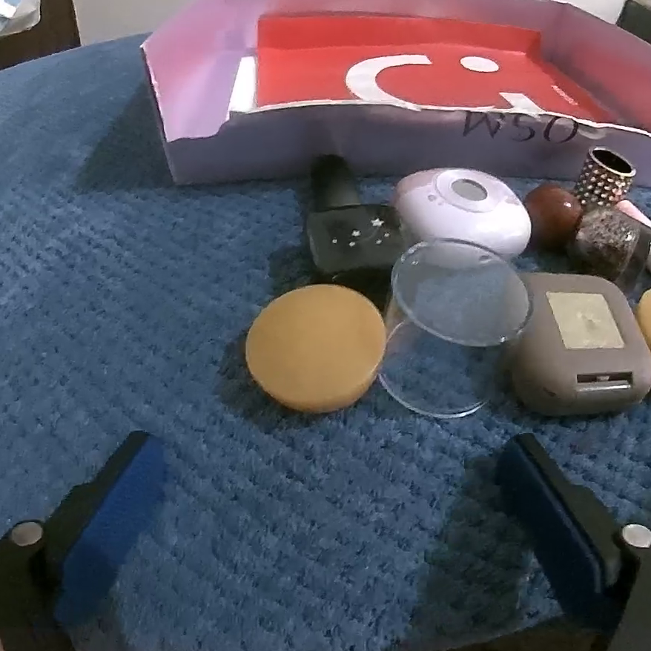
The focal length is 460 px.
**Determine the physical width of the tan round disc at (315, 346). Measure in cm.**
3.6 centimetres or so.

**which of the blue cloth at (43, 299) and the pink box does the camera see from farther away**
Farther: the pink box

